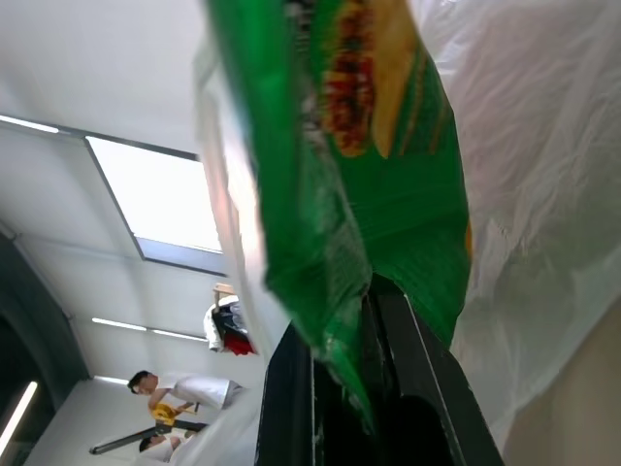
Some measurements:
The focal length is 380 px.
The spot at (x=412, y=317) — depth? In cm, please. 7.3 cm.
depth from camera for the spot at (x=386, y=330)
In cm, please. 7.0 cm.
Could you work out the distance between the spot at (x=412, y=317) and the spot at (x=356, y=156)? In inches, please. 2.0 in.
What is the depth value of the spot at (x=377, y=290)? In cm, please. 7.9 cm.
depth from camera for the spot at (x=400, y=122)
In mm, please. 117 mm.
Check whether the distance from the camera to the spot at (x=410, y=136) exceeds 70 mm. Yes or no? Yes.
